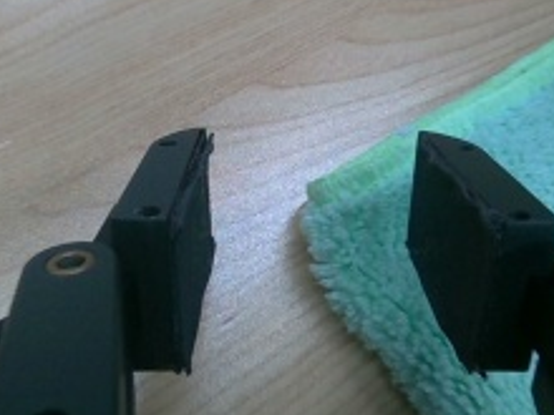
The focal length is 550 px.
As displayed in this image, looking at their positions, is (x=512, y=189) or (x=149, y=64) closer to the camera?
(x=512, y=189)

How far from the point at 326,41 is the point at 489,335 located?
0.099m

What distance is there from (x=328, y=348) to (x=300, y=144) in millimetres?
50

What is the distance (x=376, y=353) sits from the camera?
0.369 ft

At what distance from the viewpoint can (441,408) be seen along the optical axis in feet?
0.328

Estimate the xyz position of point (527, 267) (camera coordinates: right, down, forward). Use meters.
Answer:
(0.034, 0.008, 0.075)

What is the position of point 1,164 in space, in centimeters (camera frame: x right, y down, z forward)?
(-6.2, -1.0, 12.2)

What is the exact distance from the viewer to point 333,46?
151mm

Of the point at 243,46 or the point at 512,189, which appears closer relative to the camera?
the point at 512,189

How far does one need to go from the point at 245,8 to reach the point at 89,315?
4.42 inches

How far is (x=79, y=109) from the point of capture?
0.130 m

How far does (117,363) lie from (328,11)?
0.127 m

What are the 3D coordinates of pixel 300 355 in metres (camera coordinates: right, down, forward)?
(0.005, 0.031, 0.116)

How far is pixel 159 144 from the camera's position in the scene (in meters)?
0.099

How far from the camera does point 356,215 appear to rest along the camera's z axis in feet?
0.363

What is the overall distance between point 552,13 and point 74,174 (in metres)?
0.154

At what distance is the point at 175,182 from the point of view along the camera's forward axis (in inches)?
3.37

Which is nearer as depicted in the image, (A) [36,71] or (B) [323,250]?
(B) [323,250]

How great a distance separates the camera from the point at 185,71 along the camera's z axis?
0.140 m

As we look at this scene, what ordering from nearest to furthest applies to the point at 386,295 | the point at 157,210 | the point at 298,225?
the point at 157,210, the point at 386,295, the point at 298,225

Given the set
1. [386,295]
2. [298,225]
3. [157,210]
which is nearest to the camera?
[157,210]

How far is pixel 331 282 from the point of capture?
0.110 m

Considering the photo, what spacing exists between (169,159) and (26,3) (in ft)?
0.262
